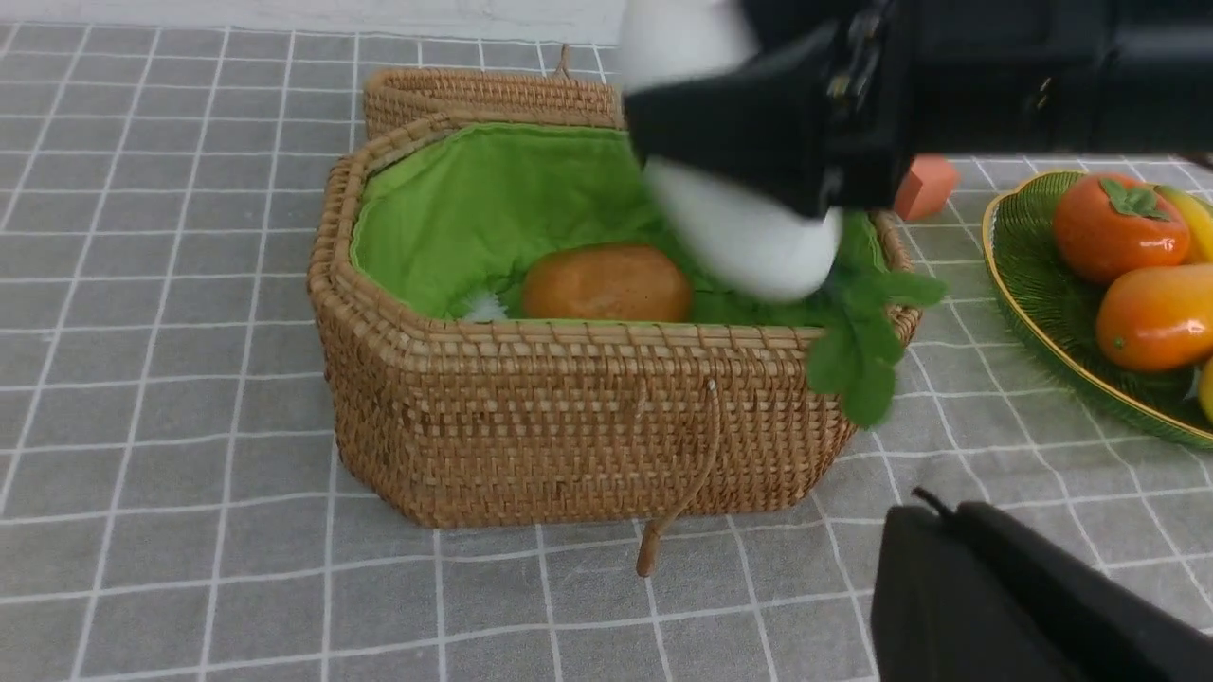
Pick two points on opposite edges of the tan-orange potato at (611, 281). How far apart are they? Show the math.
Real size: about 8.6 cm
Edge pixels: (526, 278), (688, 284)
Size in pixels = sqrt((688 - 526)^2 + (284 - 278)^2) = 162 px
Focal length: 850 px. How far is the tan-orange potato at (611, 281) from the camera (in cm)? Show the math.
Distance = focal length * real size / size in pixels = 850 * 8.6 / 162 = 45.1 cm
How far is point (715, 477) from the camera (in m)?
0.40
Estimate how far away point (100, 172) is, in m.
0.55
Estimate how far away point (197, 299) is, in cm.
49.1
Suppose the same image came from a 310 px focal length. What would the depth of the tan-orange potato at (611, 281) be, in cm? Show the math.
Distance = focal length * real size / size in pixels = 310 * 8.6 / 162 = 16.5 cm
